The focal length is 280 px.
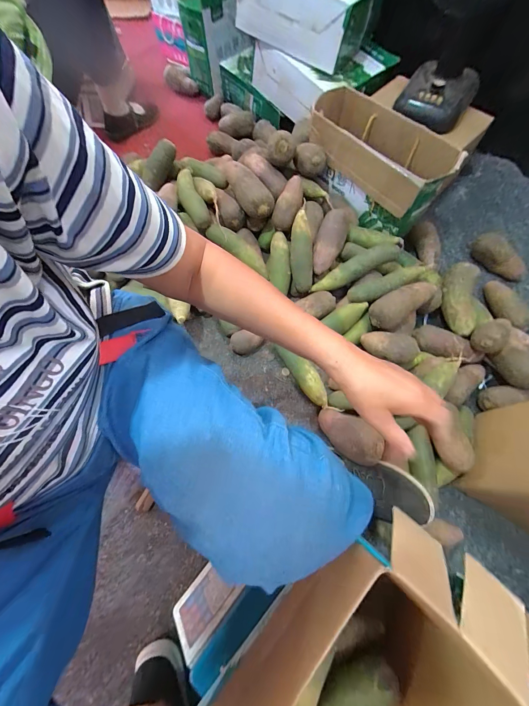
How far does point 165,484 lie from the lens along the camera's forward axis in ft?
0.709

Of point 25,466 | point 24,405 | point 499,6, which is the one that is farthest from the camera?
point 499,6

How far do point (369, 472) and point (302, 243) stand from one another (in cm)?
55.8

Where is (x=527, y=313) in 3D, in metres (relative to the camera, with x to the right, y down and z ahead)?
(0.669, -0.100, 0.706)

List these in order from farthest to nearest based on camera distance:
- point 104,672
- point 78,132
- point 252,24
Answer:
1. point 252,24
2. point 104,672
3. point 78,132

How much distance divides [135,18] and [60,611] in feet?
6.349

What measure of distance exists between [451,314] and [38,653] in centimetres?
90.4

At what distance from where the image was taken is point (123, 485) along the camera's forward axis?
440 millimetres

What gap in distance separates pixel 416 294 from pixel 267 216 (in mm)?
437

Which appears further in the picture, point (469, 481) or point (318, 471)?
point (469, 481)

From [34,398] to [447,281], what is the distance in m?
0.860

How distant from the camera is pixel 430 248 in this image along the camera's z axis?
79.1 cm

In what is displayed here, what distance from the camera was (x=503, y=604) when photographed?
0.873ft

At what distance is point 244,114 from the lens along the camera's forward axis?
3.306 ft

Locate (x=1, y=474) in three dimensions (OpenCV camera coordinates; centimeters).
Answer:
(-21.1, 9.7, 22.2)

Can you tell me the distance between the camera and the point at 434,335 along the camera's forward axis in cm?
68.9

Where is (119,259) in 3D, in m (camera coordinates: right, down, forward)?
(-0.124, -0.080, 0.237)

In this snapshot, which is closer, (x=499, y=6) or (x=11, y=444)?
(x=11, y=444)

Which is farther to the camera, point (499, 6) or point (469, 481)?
point (499, 6)

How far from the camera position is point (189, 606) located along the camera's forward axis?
51.4cm

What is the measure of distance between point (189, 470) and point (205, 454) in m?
0.016

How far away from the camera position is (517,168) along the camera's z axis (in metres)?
0.910

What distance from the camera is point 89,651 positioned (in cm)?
50.9
